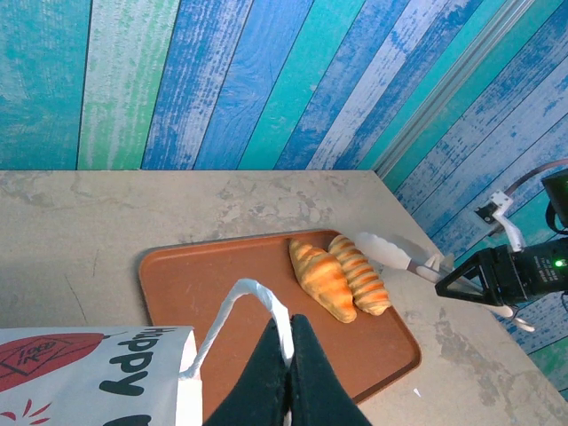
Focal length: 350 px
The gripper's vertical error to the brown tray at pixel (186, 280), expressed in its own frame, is 21.0 cm down.
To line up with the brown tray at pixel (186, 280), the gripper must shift left.
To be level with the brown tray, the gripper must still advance 29.2 cm.
